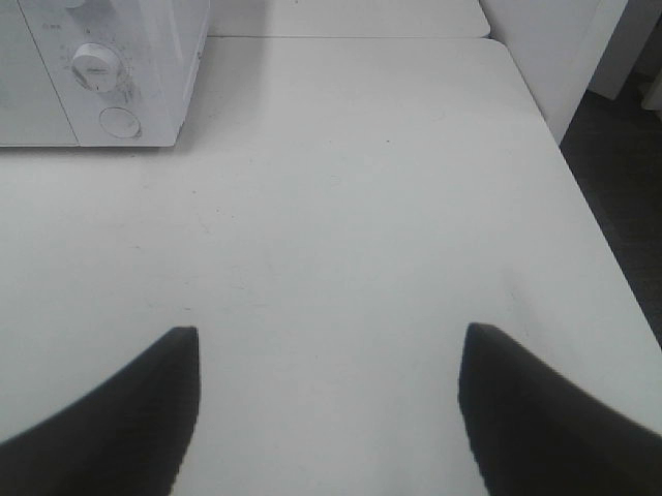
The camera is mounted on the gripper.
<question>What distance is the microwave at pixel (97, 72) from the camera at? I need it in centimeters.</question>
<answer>43.1 centimeters</answer>
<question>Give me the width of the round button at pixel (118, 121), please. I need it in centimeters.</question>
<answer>3.6 centimeters</answer>
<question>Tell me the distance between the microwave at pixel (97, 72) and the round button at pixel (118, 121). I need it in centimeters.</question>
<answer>6.4 centimeters</answer>
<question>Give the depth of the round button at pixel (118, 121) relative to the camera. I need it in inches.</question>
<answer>19.2 inches</answer>
